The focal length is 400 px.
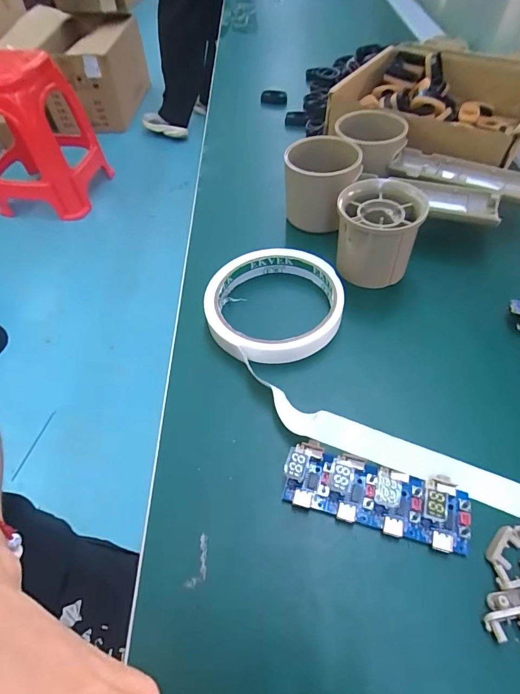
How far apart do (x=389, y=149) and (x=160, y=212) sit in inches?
53.74

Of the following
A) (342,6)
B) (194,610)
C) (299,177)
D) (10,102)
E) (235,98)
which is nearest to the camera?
(194,610)

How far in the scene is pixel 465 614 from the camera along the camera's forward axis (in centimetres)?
16.8

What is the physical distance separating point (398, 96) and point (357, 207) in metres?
0.202

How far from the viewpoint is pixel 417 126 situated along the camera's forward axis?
1.054 ft

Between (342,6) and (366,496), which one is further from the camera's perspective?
(342,6)

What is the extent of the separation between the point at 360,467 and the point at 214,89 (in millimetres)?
574

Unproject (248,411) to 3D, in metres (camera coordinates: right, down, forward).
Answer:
(-0.007, 0.038, 0.232)

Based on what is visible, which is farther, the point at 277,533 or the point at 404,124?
the point at 404,124

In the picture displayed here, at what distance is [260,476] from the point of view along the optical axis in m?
0.209

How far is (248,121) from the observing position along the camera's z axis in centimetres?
47.4

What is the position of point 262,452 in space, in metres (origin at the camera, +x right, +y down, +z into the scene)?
(0.002, 0.058, 0.217)

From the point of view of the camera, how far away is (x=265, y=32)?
0.626 metres

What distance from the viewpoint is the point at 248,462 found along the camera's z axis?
0.214 meters

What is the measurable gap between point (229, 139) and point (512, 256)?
12.41 inches

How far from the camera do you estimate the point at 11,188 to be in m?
1.382

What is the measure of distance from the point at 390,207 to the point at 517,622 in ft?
0.769

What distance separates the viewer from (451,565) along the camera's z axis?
181 mm

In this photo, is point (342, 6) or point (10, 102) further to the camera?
point (10, 102)

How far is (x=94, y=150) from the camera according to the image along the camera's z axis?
1.488 meters

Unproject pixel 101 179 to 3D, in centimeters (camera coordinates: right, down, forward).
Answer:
(-63.0, -66.5, 158.0)

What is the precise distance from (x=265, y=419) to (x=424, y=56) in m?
0.407

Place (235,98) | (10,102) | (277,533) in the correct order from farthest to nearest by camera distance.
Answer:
(10,102), (235,98), (277,533)
